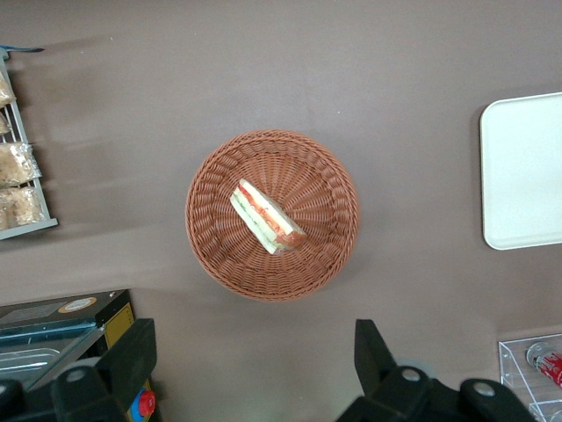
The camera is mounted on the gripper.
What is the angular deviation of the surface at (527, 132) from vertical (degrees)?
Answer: 89 degrees
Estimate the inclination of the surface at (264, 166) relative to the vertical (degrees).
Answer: 89 degrees
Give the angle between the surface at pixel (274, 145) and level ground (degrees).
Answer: 62 degrees
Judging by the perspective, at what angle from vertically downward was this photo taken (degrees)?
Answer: 9 degrees
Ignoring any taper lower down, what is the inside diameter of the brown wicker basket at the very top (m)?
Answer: 0.275 m
